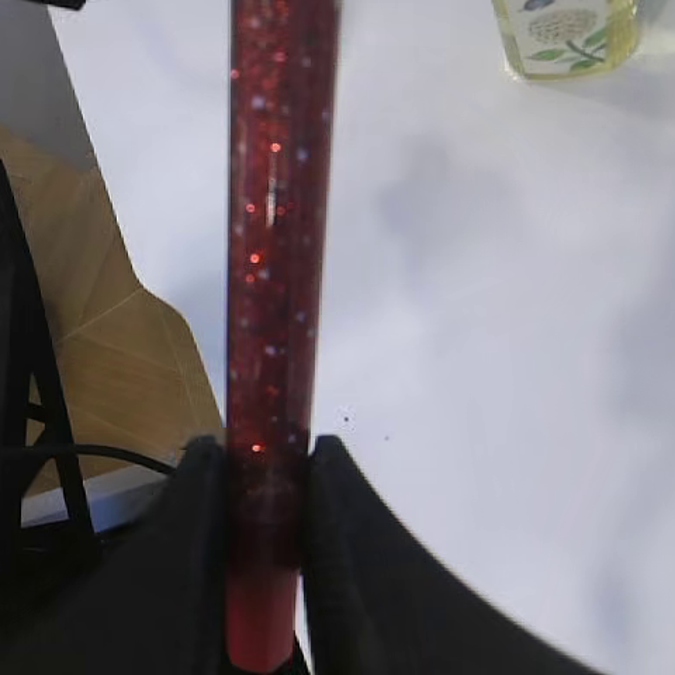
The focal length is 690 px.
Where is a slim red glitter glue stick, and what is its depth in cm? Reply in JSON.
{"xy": [286, 38], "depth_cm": 8.3}
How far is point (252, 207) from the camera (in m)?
0.091
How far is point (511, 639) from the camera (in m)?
0.064
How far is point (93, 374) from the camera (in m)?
1.373
